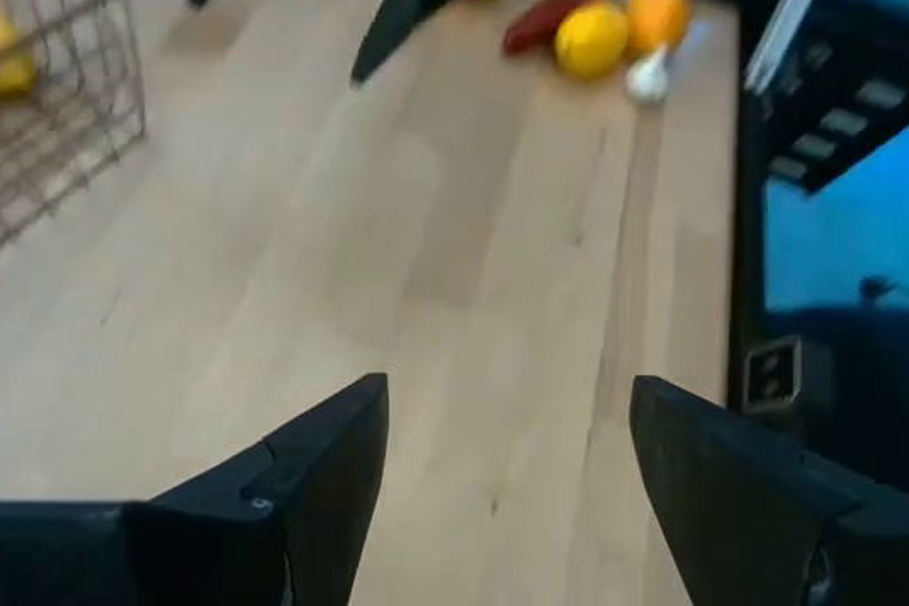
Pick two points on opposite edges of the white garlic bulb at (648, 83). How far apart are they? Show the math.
True span ≈ 3.7 cm
Edge pixels: (648, 56), (648, 102)
Span in the image = 102 - 56 = 46 px
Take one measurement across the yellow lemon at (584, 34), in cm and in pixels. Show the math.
True span ≈ 5.7 cm
Edge pixels: (563, 24), (622, 53)
Span in the image = sqrt((622 - 563)^2 + (53 - 24)^2) = 66 px
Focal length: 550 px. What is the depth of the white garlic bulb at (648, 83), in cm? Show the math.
Depth = focal length * true span / span in the image = 550 * 3.7 / 46 = 44.2 cm
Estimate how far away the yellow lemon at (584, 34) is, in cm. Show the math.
Depth = focal length * true span / span in the image = 550 * 5.7 / 66 = 47.5 cm
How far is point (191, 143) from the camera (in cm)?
37.8
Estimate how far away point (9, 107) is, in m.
0.361
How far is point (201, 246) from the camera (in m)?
0.349
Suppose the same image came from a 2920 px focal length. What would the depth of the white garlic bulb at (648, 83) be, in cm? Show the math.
Depth = focal length * true span / span in the image = 2920 * 3.7 / 46 = 234.9 cm
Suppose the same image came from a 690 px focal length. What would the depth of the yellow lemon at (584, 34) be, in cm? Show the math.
Depth = focal length * true span / span in the image = 690 * 5.7 / 66 = 59.6 cm
